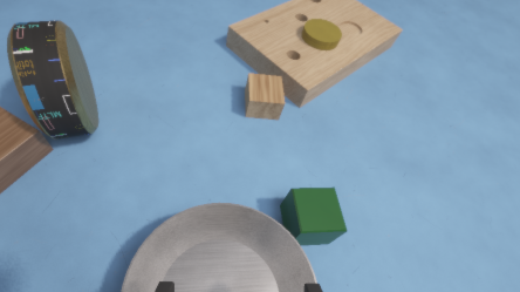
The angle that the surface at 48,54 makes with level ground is 25°.
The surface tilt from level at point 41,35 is 4°.
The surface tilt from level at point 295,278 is 58°.
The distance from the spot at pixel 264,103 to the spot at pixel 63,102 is 0.165 m.
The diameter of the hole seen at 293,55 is 0.016 m.
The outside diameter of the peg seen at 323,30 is 0.044 m.
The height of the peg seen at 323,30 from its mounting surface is 0.010 m.
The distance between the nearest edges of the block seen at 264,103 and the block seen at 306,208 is 0.095 m.
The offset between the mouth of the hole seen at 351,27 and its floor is 0.003 m.
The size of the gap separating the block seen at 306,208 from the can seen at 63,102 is 0.161 m.
